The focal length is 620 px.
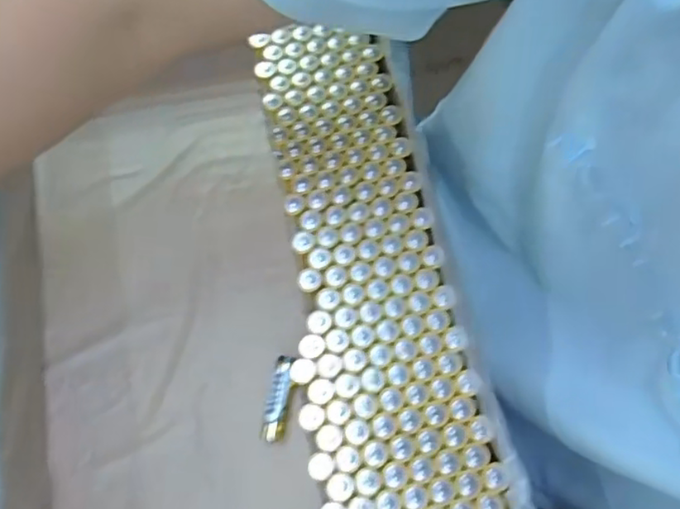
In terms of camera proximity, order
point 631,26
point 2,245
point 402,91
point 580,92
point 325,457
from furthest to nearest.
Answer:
point 402,91 > point 2,245 > point 325,457 > point 580,92 > point 631,26

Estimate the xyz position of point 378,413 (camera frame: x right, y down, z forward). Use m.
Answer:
(0.020, 0.084, 0.324)

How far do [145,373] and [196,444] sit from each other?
0.054m

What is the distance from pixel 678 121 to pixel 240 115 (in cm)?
28.2

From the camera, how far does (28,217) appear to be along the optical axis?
35.5cm

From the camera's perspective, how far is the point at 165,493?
0.350 metres

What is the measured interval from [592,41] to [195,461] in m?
0.297

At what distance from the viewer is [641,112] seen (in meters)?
0.247

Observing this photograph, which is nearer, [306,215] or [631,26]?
[631,26]

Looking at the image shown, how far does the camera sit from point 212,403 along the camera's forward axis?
0.369m

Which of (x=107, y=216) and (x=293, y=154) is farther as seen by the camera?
(x=107, y=216)

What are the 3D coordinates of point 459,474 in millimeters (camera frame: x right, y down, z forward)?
(61, 112, 315)

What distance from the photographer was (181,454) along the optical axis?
35.9 cm

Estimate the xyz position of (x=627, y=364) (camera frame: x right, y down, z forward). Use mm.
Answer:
(144, 55, 310)

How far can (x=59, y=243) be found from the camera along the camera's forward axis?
0.405 m

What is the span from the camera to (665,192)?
251mm

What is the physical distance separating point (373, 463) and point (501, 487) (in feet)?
0.214

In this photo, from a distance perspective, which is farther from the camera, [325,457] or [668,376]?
[325,457]

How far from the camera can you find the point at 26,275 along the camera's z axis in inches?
13.94

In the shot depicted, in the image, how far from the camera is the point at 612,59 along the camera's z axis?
248 millimetres

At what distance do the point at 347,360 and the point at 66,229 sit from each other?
0.213 m

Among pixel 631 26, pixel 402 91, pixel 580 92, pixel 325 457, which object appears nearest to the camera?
pixel 631 26
